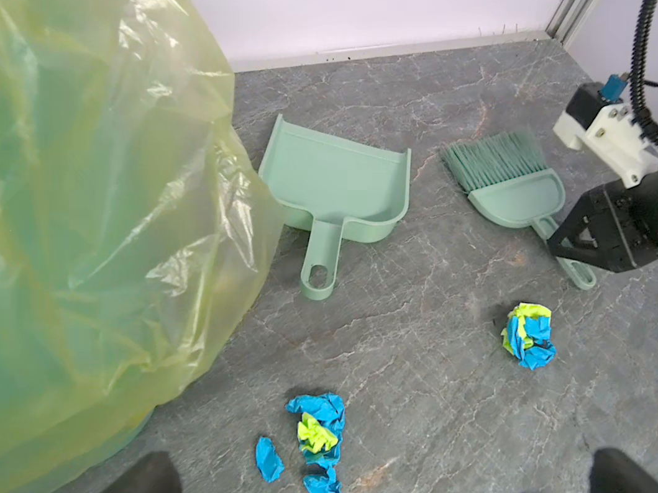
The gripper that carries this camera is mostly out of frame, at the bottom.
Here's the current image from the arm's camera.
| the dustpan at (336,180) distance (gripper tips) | 34.9 centimeters |
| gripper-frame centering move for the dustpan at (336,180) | left: 3.3 centimeters and down: 5.4 centimeters |
